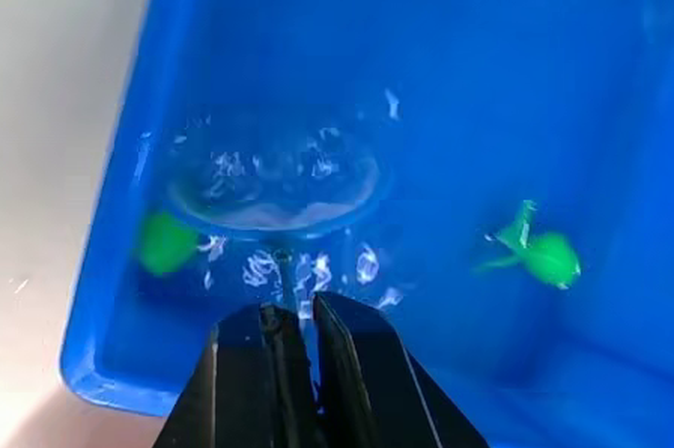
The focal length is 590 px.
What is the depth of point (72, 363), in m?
0.15
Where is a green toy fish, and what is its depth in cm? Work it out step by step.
Location: (548, 253)
Edges: (498, 232), (575, 252)
Apparent size = √((575 − 498)² + (252 − 232)²) = 80 px
True size ≈ 3.2 cm
Depth = focal length × true size ÷ apparent size = 590 × 3.2 ÷ 80 = 23.6 cm
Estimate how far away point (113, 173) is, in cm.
14.6
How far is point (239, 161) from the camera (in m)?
0.20
